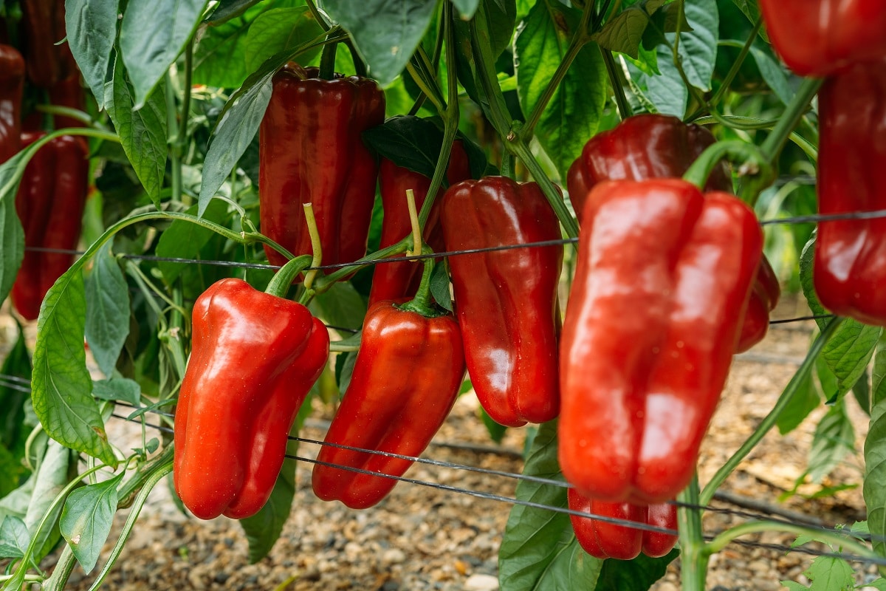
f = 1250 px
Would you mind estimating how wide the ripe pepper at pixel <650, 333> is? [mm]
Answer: I'd put it at 77 mm.
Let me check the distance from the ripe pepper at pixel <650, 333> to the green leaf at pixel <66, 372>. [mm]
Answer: Best guess: 420 mm.
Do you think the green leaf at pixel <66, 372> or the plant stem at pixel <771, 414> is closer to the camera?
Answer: Should be the plant stem.
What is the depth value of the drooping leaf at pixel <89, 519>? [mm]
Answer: Somewhere near 772 mm.
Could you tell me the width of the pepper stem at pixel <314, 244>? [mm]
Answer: 6 mm or so.
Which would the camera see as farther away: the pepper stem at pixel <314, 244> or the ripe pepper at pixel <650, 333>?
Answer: I think the pepper stem.
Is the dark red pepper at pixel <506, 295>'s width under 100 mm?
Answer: yes
